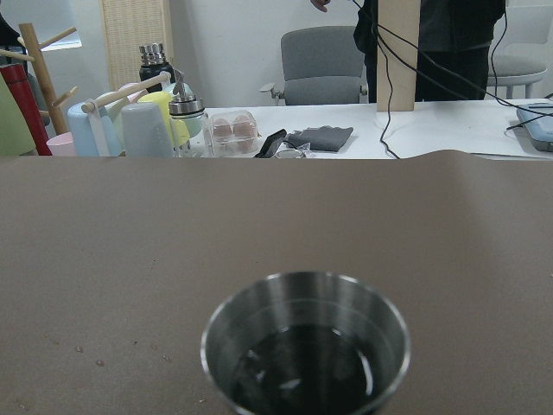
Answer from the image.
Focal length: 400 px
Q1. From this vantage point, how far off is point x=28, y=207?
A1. 45.8 centimeters

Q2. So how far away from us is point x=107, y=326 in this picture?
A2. 27.3 centimeters

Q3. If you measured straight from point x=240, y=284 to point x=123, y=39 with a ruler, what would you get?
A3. 234.8 centimeters

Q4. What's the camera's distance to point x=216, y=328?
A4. 21.3 centimeters

